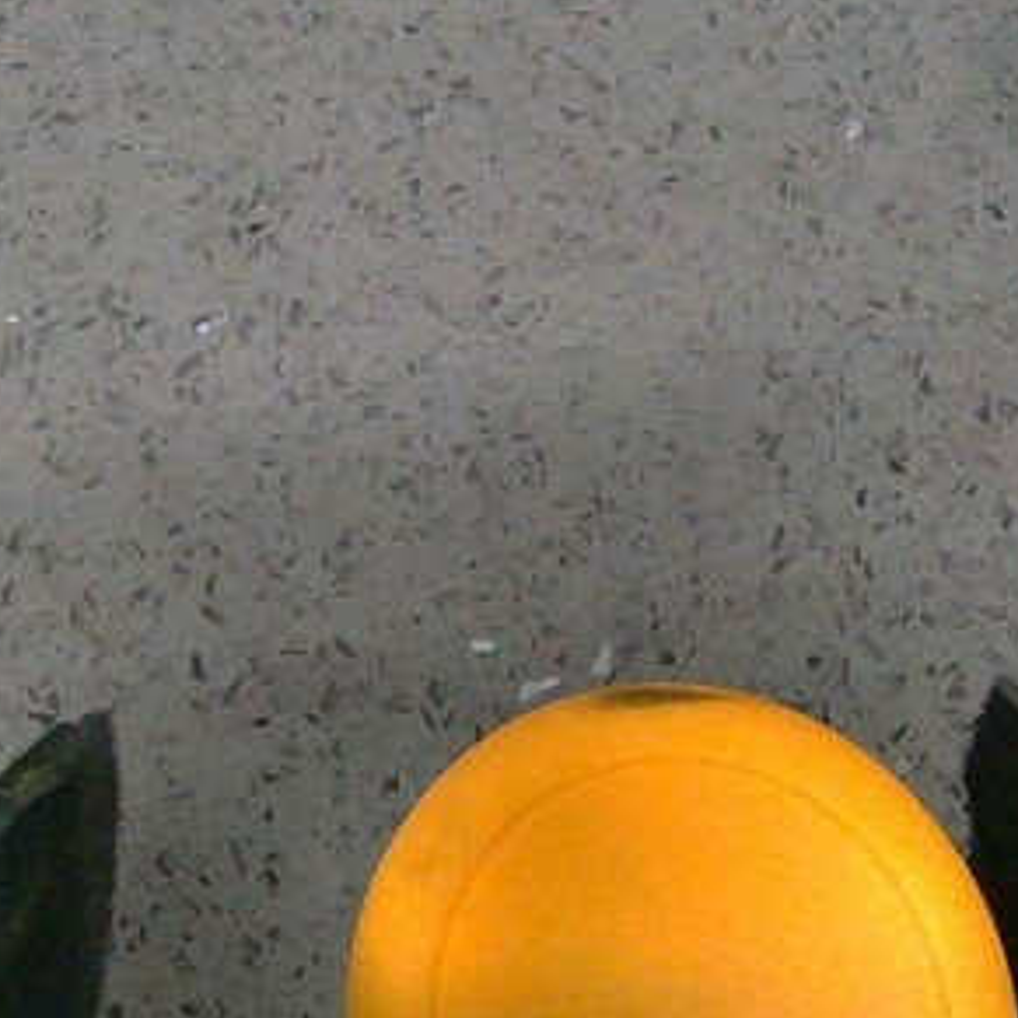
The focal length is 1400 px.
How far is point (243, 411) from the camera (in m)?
0.17
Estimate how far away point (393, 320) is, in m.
0.18
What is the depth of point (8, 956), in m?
0.08
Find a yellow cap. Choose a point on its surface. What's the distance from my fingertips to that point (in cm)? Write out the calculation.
Where the fingertips would meet: at (512, 748), depth: about 10.2 cm
Yellow cap: at (683, 991), depth: about 7.4 cm
Forward = object depth - fingertip depth = 7.4 - 10.2 = -2.8 cm
Right of the fingertips: about 0.7 cm
Down from the fingertips: about 0.7 cm
Total distance = sqrt(forward^2 + right^2 + down^2) = sqrt((-2.8)^2 + 0.7^2 + 0.7^2) = 3.0 cm
